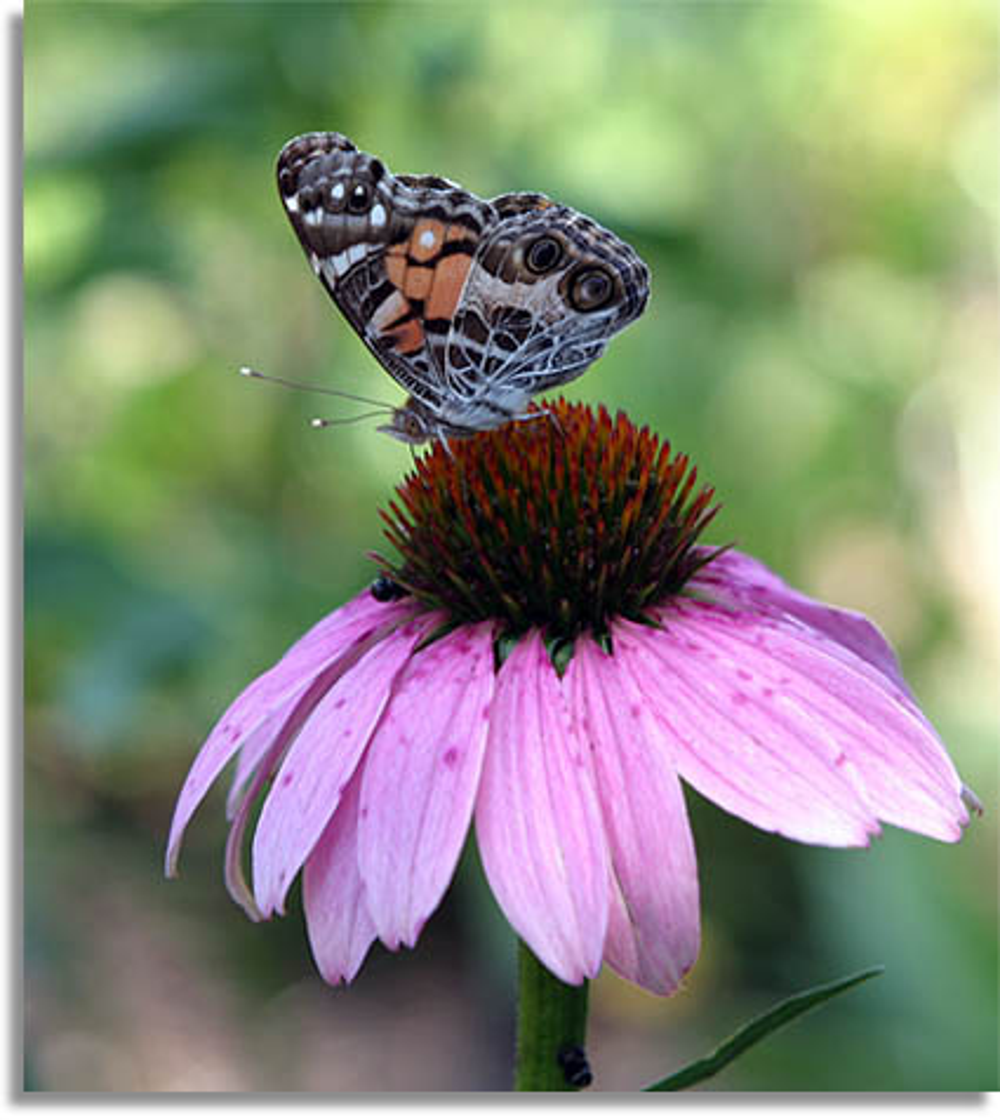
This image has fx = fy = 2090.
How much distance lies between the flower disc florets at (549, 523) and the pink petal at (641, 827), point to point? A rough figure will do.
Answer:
The distance is about 0.03 m.
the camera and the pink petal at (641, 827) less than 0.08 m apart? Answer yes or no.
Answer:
No
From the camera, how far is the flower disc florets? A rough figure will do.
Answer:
Around 0.20 m.
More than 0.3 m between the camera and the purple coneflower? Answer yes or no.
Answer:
No
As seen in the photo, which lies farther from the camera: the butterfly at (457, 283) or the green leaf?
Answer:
The more distant is the butterfly.
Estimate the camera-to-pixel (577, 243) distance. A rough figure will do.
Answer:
That's 0.20 m.
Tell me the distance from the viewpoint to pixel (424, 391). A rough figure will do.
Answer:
I'd estimate 0.21 m.
